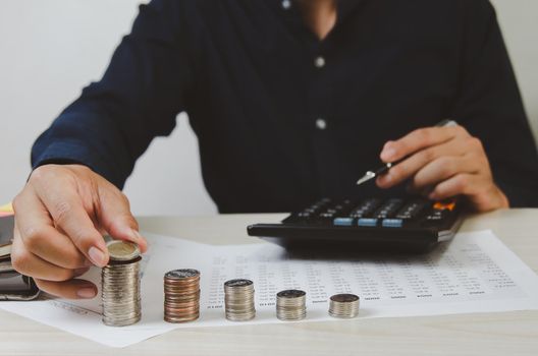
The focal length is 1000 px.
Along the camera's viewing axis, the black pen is 35.9 inches out.
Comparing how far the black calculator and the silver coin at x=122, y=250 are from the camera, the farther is the black calculator.
